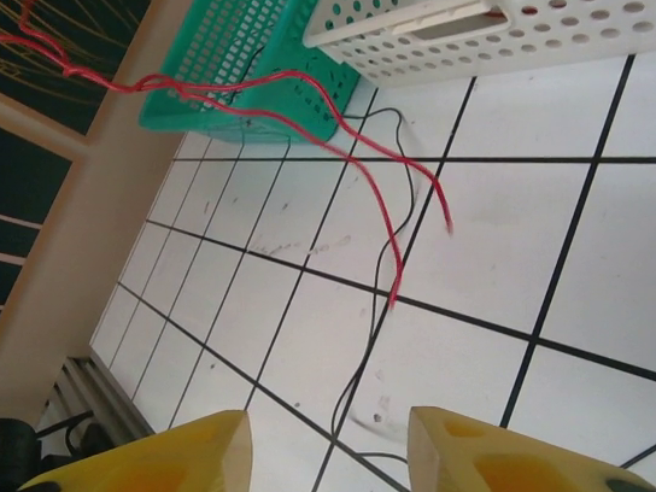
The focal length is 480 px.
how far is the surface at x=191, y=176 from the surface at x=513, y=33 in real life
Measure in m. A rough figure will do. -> Around 0.47 metres
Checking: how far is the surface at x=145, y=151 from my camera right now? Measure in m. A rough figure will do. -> Around 0.77 metres
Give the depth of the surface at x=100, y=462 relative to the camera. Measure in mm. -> Around 68 millimetres
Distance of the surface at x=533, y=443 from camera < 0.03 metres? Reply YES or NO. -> NO
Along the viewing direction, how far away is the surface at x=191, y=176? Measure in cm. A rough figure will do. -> Around 64 centimetres
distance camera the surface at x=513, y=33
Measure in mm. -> Around 271 millimetres
